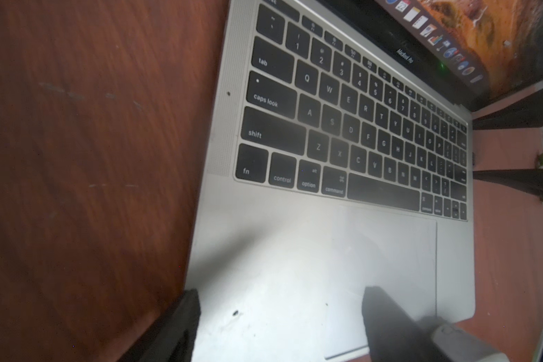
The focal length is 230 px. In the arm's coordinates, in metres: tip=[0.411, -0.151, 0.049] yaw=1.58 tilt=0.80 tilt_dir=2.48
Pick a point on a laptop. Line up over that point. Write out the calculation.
Laptop: at (280, 256)
Going straight down, the gripper lands at: (254, 277)
Offset right in the picture ≈ 0.015 m
Offset up in the picture ≈ 0.008 m
Picture right, in the arm's axes = (cos(yaw), sin(yaw)) = (cos(1.58), sin(1.58)) = (-0.009, 1.000)
Picture up, in the arm's axes = (-sin(yaw), cos(yaw)) = (-1.000, -0.009)
Move = offset right · picture right + offset up · picture up = 0.015 · (-0.009, 1.000) + 0.008 · (-1.000, -0.009) = (-0.008, 0.015) m
New position = tip + move = (0.411, -0.151) + (-0.008, 0.015) = (0.403, -0.136) m
Distance to move = √((-0.008)² + 0.015²) = 0.017 m
Lined up already (within 0.02 m)? 0.017 < 0.02, so yes
